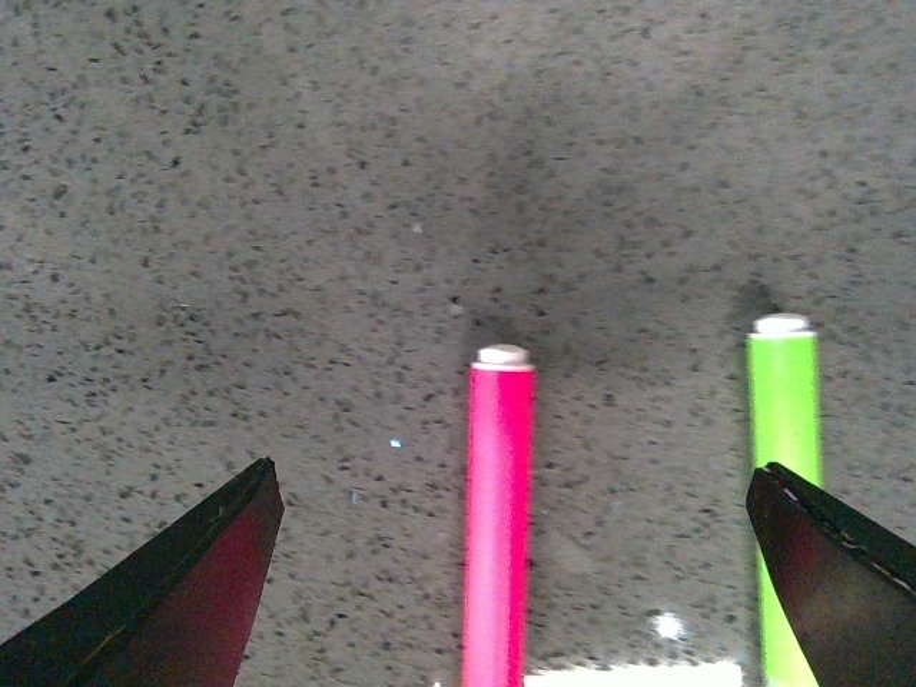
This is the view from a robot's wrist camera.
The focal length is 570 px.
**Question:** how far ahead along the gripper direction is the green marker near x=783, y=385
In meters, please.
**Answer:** Estimated 0.041 meters.

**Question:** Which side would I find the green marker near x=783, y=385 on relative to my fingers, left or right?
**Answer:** Pretty sure it's right.

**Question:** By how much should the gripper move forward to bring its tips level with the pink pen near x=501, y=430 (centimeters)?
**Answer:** Approximately 3.3 centimeters.

